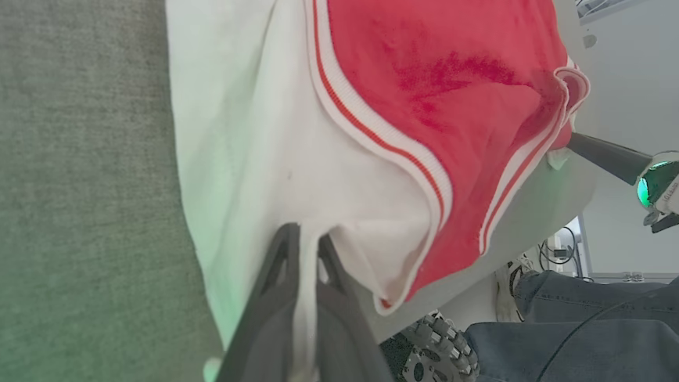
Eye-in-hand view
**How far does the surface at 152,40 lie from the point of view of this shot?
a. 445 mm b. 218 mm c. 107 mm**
c

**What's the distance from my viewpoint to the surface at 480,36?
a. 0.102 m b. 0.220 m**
b

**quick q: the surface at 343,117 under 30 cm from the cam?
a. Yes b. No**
a

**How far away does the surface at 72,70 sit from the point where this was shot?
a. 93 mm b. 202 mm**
a

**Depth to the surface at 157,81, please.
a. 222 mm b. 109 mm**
b

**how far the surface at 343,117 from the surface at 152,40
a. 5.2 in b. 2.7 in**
b

